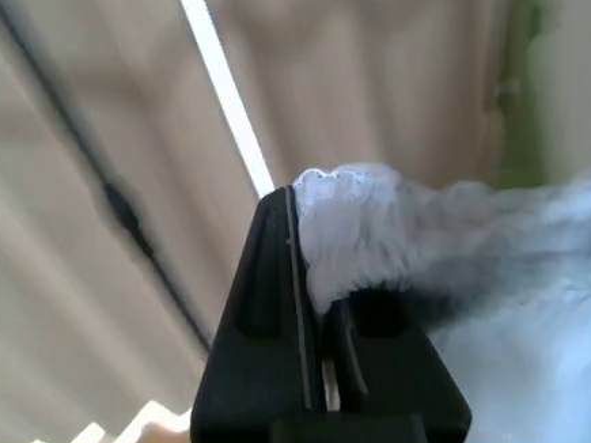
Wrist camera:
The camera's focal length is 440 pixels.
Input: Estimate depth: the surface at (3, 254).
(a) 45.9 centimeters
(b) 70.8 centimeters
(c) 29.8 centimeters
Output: (b) 70.8 centimeters
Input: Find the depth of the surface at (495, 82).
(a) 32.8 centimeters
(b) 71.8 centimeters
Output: (b) 71.8 centimeters
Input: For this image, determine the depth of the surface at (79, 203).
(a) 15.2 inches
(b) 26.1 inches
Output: (b) 26.1 inches
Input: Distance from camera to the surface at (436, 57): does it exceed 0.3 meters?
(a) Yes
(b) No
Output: (a) Yes
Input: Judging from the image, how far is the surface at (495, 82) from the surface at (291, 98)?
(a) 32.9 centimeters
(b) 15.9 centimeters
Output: (a) 32.9 centimeters
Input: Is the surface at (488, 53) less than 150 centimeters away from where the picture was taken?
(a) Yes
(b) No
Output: (a) Yes
